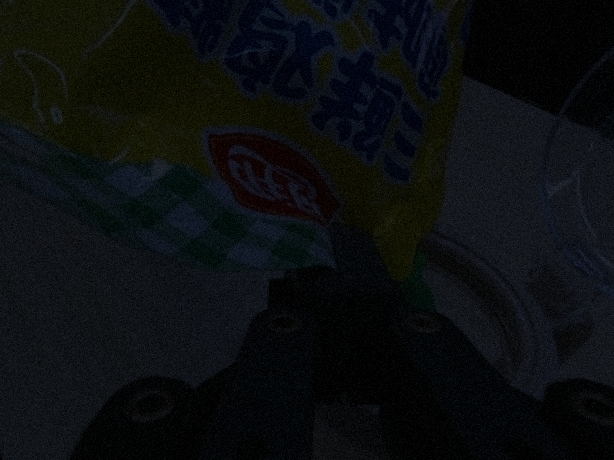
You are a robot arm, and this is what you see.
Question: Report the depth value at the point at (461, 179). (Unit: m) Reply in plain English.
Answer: I'd say 0.36 metres.

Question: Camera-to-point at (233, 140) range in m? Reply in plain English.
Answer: That's 0.09 metres.

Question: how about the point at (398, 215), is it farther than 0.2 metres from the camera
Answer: nope

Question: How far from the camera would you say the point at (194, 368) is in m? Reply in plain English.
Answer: 0.20 metres, roughly.

